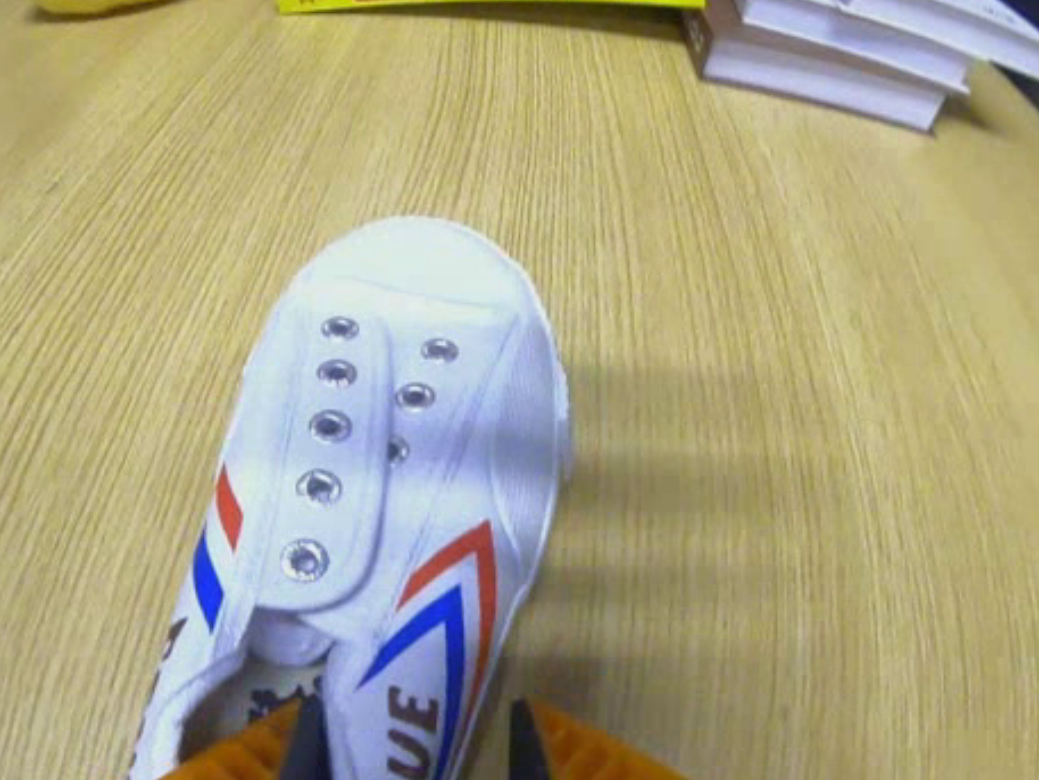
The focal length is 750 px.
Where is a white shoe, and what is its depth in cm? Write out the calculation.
Position in the image: (394, 467)
Opposite edges: (199, 543), (507, 632)
Span in the image = √((507 - 199)² + (632 - 543)²) = 321 px
Actual span ≈ 6.9 cm
Distance = focal length · actual span / span in the image = 750 · 6.9 / 321 = 16.1 cm
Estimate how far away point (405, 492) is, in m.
0.162
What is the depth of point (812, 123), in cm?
34.0
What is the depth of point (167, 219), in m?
0.296
